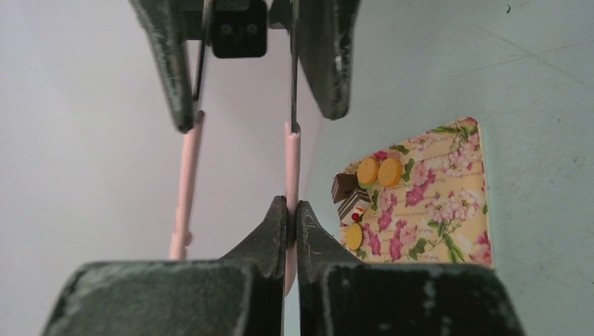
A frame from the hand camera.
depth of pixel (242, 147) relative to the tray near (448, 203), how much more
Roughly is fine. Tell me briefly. It's 34 cm farther away.
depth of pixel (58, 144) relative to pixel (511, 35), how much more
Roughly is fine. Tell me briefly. It's 23 cm farther away.
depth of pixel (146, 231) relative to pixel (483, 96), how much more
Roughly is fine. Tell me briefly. It's 29 cm farther away.
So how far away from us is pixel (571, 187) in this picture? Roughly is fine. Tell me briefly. 27 cm.
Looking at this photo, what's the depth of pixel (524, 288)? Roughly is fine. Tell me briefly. It's 29 cm away.
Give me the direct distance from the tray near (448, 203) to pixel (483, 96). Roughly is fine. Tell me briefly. roughly 14 cm
